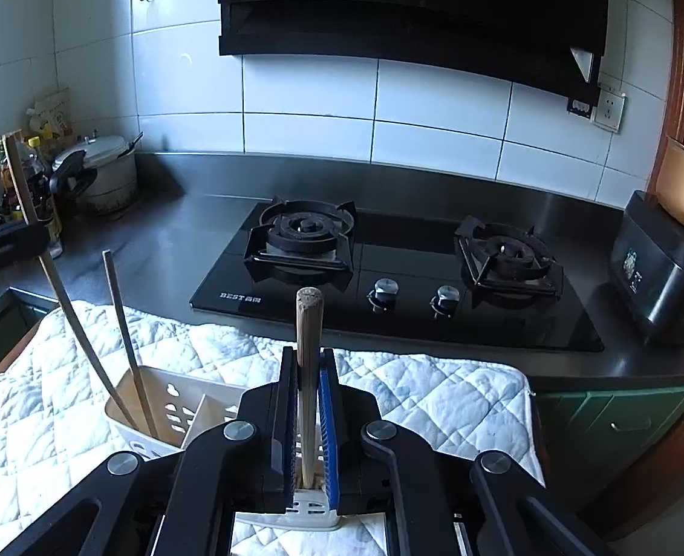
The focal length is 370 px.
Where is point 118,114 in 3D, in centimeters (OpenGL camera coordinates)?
(-64.4, 48.2, -87.2)

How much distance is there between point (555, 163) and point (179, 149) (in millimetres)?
1032

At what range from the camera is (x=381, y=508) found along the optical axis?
6.4cm

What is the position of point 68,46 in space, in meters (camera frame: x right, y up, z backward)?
(-0.819, 0.713, -0.742)

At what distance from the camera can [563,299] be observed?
67.7cm

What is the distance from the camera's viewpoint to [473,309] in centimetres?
64.1

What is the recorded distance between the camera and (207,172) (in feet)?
3.064

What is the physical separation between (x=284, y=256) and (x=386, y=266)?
0.652 feet

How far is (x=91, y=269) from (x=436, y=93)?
2.854 feet

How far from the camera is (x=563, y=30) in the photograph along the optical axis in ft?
1.914

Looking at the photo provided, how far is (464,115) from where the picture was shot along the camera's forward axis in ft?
2.666

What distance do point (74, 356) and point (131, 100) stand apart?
0.781m

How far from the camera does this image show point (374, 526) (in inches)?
12.14

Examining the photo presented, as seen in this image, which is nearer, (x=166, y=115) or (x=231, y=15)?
(x=231, y=15)

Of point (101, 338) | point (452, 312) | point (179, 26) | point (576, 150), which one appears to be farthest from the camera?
point (576, 150)

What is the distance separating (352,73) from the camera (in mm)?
787

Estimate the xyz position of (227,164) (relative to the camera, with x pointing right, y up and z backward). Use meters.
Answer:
(-0.298, 0.299, -0.919)

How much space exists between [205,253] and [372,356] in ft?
1.377

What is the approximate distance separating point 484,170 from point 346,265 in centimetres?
47.7

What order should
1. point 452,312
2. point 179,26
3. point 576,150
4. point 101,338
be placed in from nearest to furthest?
1. point 101,338
2. point 452,312
3. point 179,26
4. point 576,150

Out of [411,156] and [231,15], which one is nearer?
[231,15]

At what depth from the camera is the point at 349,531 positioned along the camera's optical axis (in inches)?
11.91

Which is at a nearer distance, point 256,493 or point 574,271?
point 256,493
